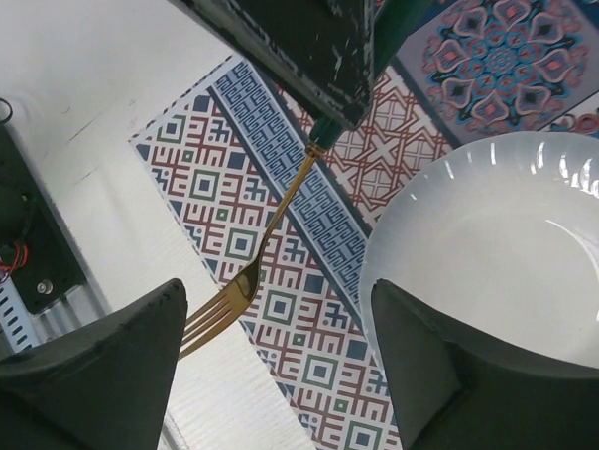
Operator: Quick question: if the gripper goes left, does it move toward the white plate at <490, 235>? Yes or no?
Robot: No.
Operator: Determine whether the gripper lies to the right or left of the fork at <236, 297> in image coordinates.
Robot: Right.
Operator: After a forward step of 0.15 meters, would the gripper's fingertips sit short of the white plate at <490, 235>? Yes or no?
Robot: No.
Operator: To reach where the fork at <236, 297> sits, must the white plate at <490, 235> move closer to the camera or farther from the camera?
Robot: Closer.
